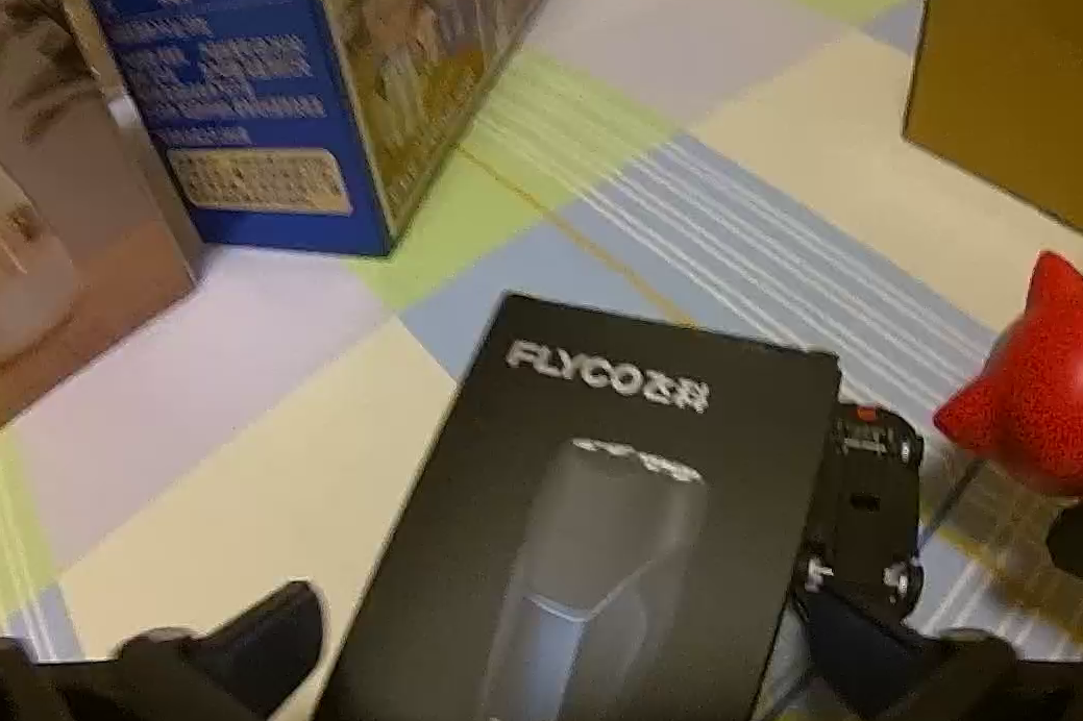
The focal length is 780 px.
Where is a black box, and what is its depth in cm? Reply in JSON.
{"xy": [569, 615], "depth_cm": 13.8}
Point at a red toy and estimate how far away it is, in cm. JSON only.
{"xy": [1073, 407], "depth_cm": 13.0}
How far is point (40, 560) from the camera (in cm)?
20.8
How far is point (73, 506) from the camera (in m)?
0.220
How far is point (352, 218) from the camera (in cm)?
26.0
